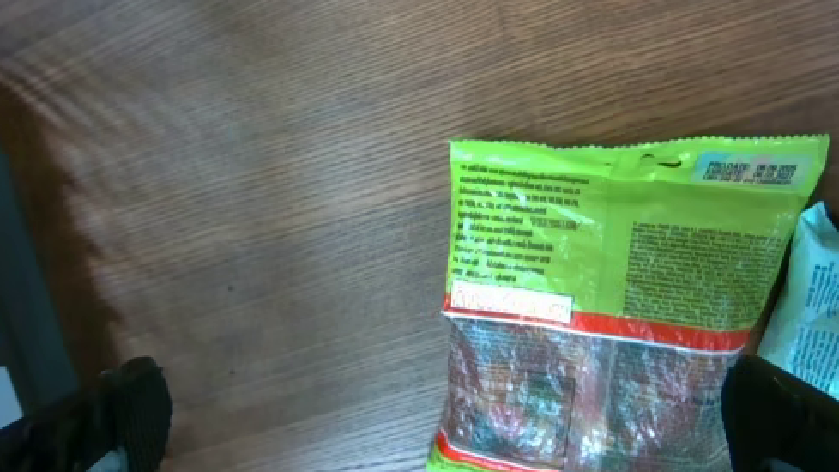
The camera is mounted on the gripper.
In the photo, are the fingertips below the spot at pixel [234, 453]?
Nope.
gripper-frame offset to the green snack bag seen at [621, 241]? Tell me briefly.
Move 6.8 centimeters right, 4.2 centimeters down and 11.8 centimeters forward.
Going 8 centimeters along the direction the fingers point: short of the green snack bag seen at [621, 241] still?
yep
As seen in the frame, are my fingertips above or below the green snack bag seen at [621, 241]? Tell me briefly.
In the frame, the fingertips are below the green snack bag seen at [621, 241].
